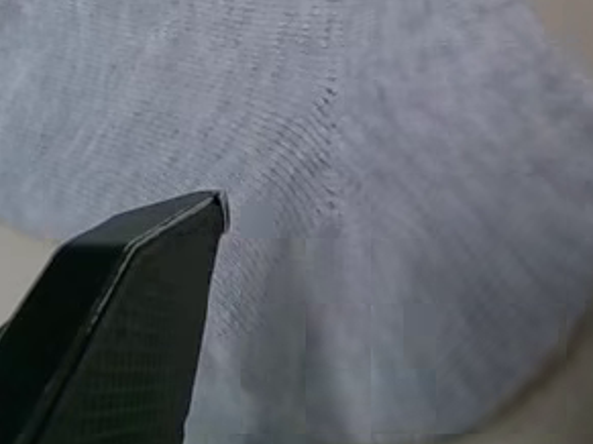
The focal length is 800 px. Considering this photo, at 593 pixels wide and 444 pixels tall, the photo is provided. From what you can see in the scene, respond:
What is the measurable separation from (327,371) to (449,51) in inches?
1.87

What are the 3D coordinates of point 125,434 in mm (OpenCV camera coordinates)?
(-15, 18, 76)

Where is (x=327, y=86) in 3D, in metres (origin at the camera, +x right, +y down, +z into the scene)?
(0.005, -0.021, 0.122)

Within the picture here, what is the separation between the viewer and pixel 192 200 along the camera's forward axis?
0.319 feet

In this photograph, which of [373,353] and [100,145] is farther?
[100,145]

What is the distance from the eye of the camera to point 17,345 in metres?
0.069

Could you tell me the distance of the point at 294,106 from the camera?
12.6 cm

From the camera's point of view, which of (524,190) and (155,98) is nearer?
(524,190)

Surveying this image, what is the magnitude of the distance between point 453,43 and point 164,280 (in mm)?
50

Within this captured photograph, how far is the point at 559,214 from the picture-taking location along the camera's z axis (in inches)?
3.76

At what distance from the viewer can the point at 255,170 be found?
0.128 m

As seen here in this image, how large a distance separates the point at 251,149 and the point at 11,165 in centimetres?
6.4

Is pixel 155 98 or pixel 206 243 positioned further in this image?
pixel 155 98

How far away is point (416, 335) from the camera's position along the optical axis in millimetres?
107

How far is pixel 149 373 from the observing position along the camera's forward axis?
3.21 inches

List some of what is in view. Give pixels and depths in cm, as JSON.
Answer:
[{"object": "socks", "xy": [296, 121], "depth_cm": 12.5}]

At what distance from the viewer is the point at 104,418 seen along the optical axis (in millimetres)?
72

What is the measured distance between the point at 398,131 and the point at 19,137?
0.298 feet
